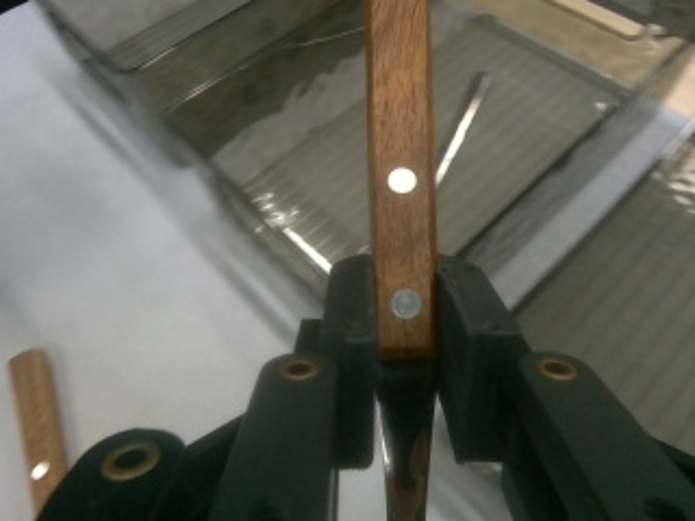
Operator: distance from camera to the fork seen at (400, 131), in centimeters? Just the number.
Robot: 8.7
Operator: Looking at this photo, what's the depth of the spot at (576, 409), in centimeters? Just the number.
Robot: 5.7
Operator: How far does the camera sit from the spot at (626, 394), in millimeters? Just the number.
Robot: 217
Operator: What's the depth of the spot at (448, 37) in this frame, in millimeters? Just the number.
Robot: 350
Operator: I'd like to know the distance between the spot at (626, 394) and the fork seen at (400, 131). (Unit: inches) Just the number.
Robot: 7.8
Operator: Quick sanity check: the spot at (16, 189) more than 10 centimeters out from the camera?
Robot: Yes
